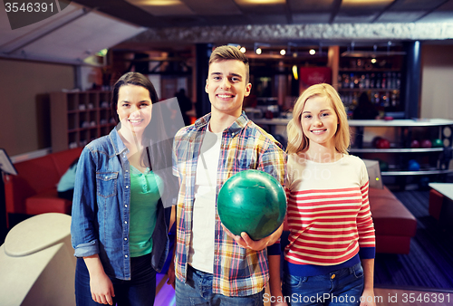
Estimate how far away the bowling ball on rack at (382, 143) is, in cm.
594.1
